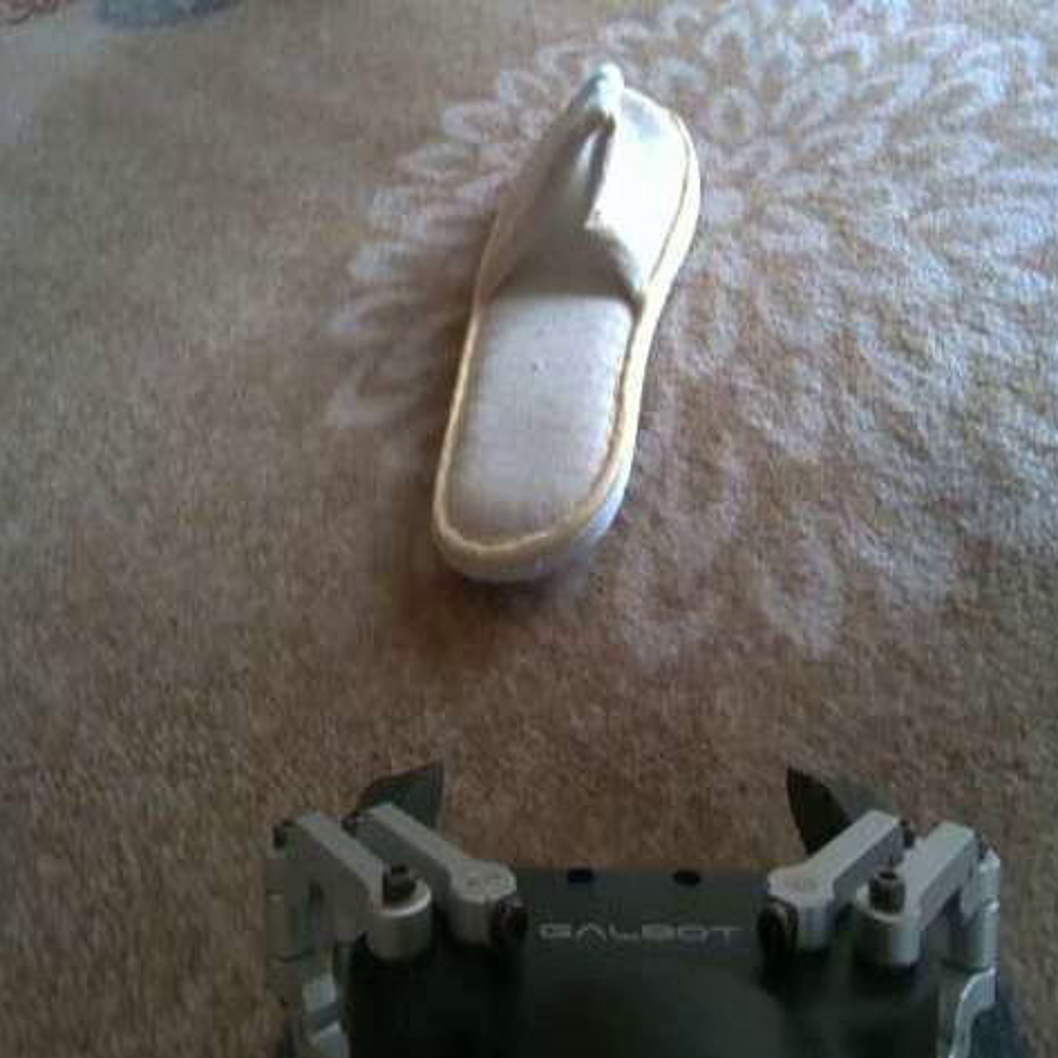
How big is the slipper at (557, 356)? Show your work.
Real span ≈ 23.7 cm
Endpoints: (498, 581), (628, 90)
Span in the image = sqrt((628 - 498)^2 + (581 - 90)^2) = 508 px
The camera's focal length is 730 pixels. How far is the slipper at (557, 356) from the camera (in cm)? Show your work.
Depth = focal length * real span / span in the image = 730 * 23.7 / 508 = 34.1 cm
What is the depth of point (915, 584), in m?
0.251
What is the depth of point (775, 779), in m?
0.222
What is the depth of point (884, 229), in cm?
36.1
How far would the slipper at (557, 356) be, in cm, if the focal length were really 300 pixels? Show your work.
Depth = focal length * real span / span in the image = 300 * 23.7 / 508 = 14.0 cm
